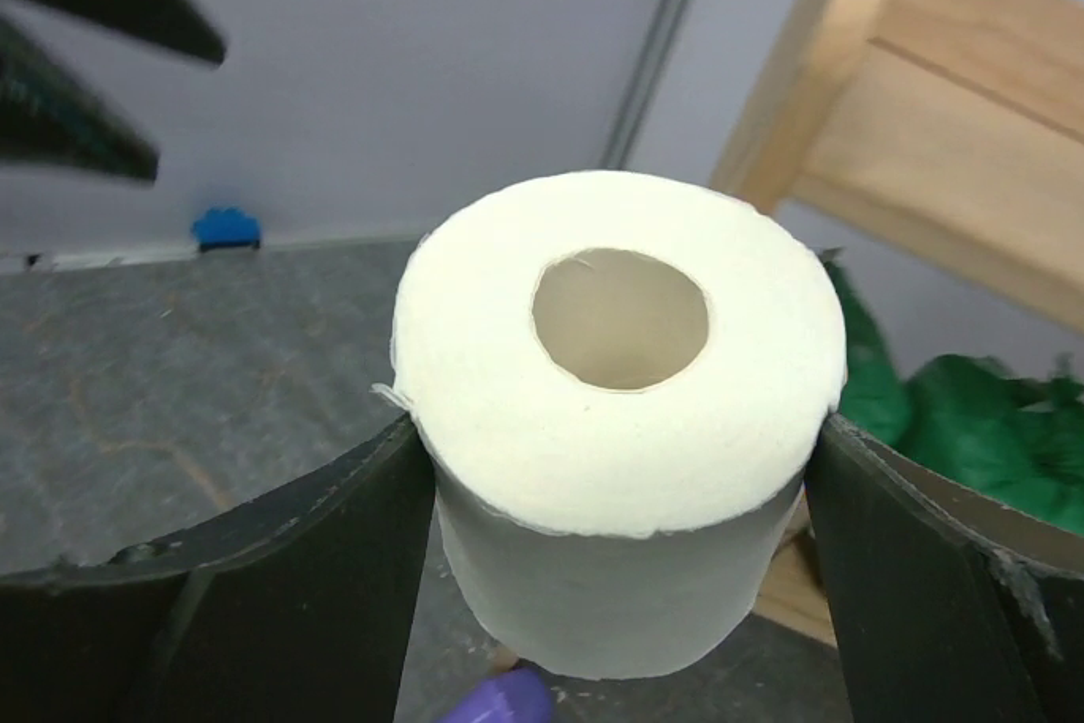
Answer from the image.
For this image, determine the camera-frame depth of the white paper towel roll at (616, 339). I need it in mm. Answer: It's about 163 mm away.
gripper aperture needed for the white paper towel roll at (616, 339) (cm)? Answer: About 8.4 cm, judging by the image.
